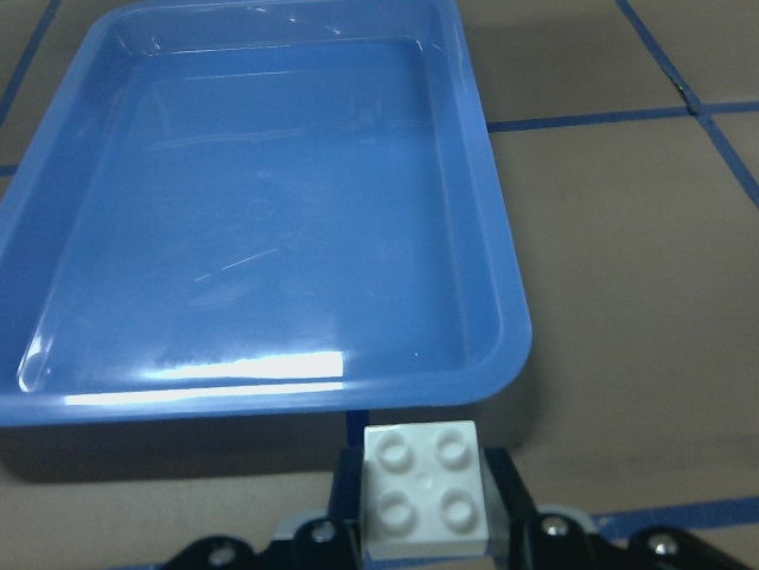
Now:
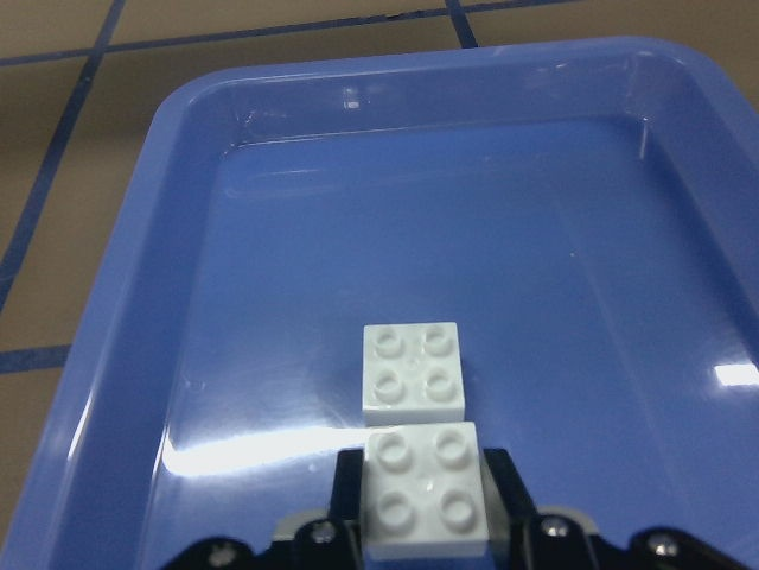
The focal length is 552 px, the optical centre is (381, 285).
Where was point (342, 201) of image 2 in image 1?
[211, 87]
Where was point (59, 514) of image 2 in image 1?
[20, 212]
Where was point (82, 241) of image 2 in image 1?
[42, 110]
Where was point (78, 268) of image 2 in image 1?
[39, 125]
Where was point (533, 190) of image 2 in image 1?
[333, 82]
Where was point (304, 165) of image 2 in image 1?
[191, 67]
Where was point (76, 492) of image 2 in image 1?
[29, 205]
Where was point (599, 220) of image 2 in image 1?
[368, 98]
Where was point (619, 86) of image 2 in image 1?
[402, 17]
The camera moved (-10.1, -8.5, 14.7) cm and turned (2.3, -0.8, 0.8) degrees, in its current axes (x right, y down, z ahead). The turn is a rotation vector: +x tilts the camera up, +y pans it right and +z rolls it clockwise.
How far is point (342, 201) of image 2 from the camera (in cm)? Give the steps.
In image 1: (211, 87)
Lens distortion: small
Corrected for the turn = (211, 87) rotated by (-2.3, 0.8, -0.8) degrees = (219, 115)
Parallax in x = 219 - 342 = -123 px
Pixels from centre = 219 - 381 = -162 px
Depth = (focal length * move right - pixels from centre * move ahead) / parallax = (552 * (-10.1) - (-162) * 14.7) / (-123) = (-5575.2 - (-2381.4)) / (-123) = -3193.8 / (-123) = 26.0 cm
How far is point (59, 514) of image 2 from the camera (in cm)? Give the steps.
In image 1: (20, 212)
Lens distortion: small
Corrected for the turn = (20, 212) rotated by (-2.3, 0.8, -0.8) degrees = (32, 240)
Parallax in y = 240 - 514 = -274 px
Pixels from centre = 240 - 285 = -45 px
Depth = (focal length * move down - pixels from centre * move ahead) / parallax = (552 * (-8.5) - (-45) * 14.7) / (-274) = (-4692 - (-661.5)) / (-274) = -4030.5 / (-274) = 14.7 cm
